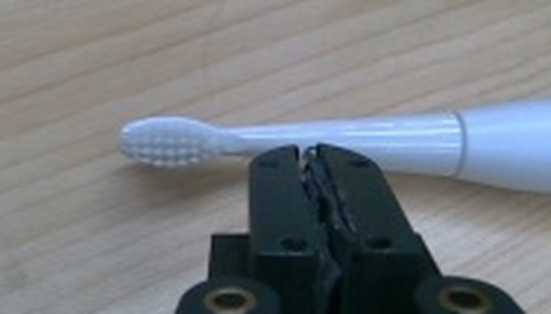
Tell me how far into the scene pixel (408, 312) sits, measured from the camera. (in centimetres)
7.1 centimetres
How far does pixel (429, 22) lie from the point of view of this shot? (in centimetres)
19.4 centimetres
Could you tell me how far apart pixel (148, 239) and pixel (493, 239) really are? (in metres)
0.084 metres
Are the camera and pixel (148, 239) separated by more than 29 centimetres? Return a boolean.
false
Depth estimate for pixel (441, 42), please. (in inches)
7.5 inches
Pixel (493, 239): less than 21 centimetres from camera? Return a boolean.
true
